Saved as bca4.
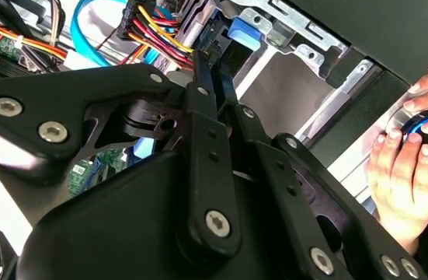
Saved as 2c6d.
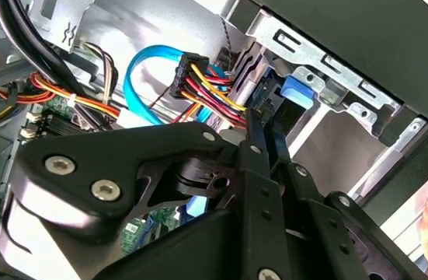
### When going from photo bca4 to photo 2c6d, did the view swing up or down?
Up

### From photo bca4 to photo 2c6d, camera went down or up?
Up

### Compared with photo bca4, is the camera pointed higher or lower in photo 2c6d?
Higher

